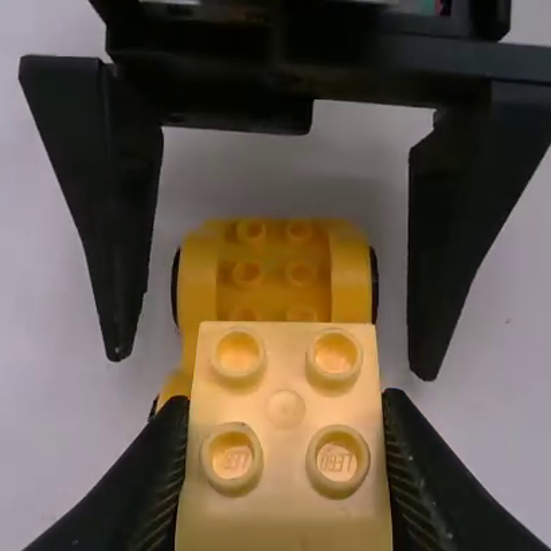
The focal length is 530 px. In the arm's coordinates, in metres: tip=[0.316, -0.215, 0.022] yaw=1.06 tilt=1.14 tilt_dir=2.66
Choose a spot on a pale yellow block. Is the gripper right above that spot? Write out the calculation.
Pale yellow block: pixel (285, 371)
Going straight down, the gripper lands at: (285, 423)
Gap right in the picture ≈ 0.001 m
Gap up in the picture ≈ 0.006 m
Picture right, in the arm's axes = (cos(yaw), sin(yaw)) = (cos(1.06), sin(1.06)) = (0.489, 0.872)
Picture up, in the arm's axes = (-sin(yaw), cos(yaw)) = (-0.872, 0.489)
Move = gap right × picture right + gap up × picture up = 0.001 × (0.489, 0.872) + 0.006 × (-0.872, 0.489) = (-0.005, 0.004) m
Goal = tip + move = (0.316, -0.215) + (-0.005, 0.004) = (0.311, -0.211) m
Distance to move = √((-0.005)² + 0.004²) = 0.006 m
Lined up (within 0.02 m)? 0.006 < 0.02, so yes
